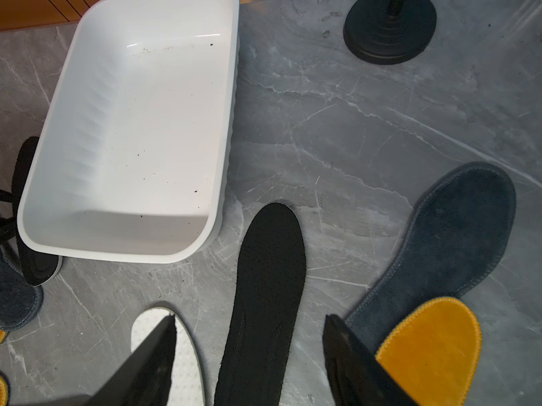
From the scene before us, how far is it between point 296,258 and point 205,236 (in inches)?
4.32

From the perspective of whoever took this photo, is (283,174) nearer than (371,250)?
No

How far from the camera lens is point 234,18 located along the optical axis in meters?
0.276

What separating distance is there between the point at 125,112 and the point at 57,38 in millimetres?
268

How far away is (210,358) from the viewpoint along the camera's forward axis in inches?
10.23

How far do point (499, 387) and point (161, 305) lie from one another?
353 millimetres

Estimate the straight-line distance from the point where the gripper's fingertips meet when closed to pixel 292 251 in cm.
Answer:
17.7

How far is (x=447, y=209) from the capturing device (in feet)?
0.891

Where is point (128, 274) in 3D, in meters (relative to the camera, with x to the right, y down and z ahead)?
(-0.190, 0.088, 0.288)

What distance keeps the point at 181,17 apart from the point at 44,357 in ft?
1.584

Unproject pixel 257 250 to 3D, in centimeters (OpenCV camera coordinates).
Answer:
(-1.8, 5.3, 27.4)

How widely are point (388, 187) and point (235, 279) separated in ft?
0.695

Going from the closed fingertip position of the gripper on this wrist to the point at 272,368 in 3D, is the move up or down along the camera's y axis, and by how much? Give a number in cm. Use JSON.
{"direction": "down", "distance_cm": 11.5}

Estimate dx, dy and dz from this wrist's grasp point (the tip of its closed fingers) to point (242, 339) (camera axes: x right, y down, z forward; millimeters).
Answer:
(-25, 93, 159)

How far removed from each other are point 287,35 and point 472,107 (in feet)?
0.861

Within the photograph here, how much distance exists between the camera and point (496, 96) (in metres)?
0.302

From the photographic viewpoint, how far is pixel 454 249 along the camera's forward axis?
0.858ft

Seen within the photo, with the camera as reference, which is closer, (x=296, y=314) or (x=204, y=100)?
(x=296, y=314)

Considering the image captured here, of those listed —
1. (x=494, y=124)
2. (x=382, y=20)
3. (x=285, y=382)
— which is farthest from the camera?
(x=382, y=20)

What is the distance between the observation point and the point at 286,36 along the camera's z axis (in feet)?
1.153

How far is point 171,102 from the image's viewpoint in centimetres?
33.9

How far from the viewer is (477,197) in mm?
273

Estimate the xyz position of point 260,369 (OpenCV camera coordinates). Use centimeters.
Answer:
(-1.3, 16.7, 24.7)

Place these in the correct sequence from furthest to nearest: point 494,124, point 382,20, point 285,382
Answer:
point 382,20 > point 494,124 > point 285,382

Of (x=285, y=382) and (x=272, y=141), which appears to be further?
(x=272, y=141)

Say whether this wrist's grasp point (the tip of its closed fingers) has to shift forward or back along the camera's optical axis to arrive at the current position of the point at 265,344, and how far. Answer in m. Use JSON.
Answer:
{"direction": "forward", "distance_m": 0.157}

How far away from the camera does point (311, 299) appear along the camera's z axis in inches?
10.46
